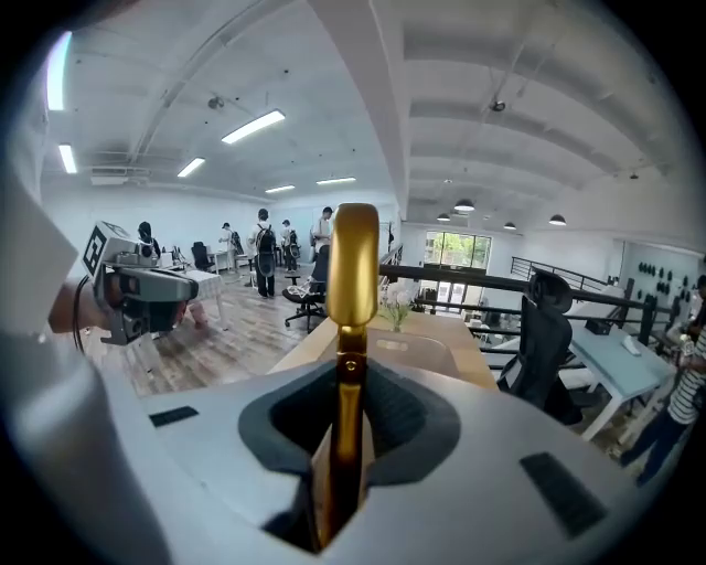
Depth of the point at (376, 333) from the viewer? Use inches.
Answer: About 15.7 in
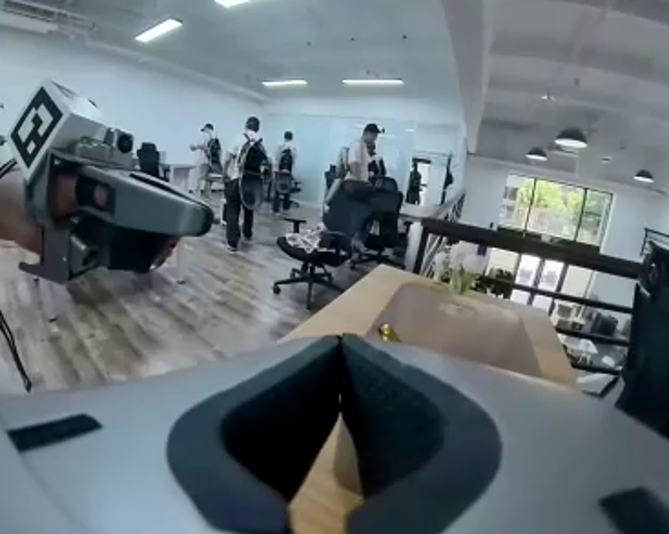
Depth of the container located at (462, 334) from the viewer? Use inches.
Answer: About 22.7 in
